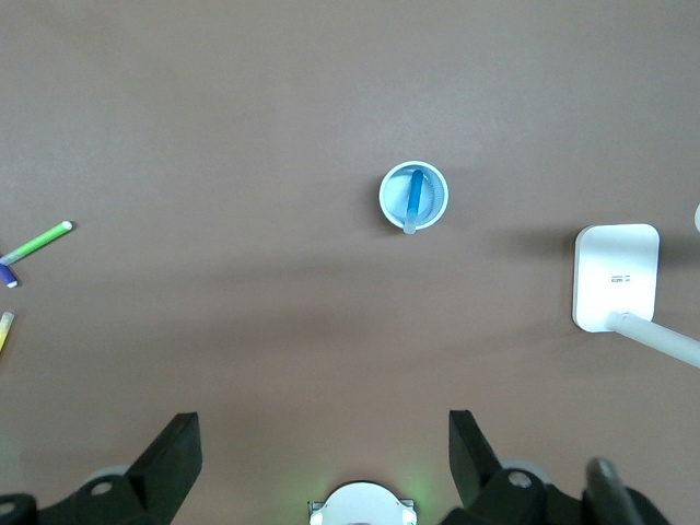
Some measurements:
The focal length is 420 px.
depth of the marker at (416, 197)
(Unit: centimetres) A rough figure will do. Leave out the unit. 60
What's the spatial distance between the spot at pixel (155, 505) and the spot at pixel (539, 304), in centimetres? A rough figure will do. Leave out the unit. 66
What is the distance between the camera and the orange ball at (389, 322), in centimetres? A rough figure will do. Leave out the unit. No orange ball in view.
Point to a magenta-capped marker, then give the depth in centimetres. Not in the image.
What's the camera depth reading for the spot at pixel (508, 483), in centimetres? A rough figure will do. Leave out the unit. 10
